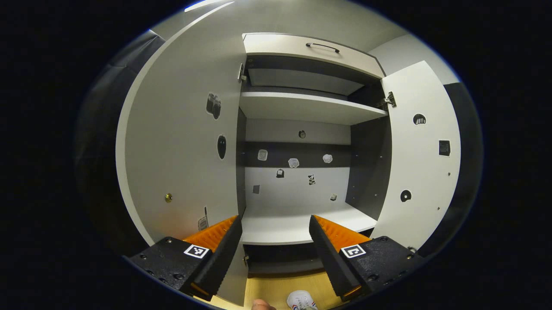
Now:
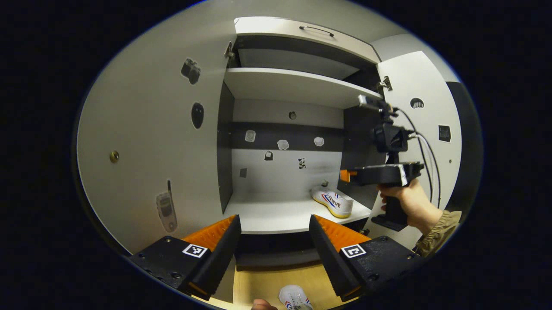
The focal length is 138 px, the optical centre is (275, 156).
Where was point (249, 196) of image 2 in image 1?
[262, 210]
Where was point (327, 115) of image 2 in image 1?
[335, 132]
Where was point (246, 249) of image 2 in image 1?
[258, 258]
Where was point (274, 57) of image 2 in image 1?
[282, 76]
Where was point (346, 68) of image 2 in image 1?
[351, 84]
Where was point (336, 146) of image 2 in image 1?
[344, 162]
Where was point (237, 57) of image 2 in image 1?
[248, 77]
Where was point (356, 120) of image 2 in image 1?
[363, 135]
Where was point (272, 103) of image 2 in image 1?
[282, 122]
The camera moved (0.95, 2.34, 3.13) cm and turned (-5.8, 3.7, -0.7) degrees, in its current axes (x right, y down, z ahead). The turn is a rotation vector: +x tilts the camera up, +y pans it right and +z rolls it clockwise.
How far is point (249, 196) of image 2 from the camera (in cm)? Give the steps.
Same point in image 1: (262, 210)
Lens distortion: too large to triangulate
Estimated depth ≈ 54.0 cm
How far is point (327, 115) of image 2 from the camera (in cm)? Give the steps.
Same point in image 1: (335, 132)
Lens distortion: too large to triangulate
Estimated depth ≈ 53.7 cm
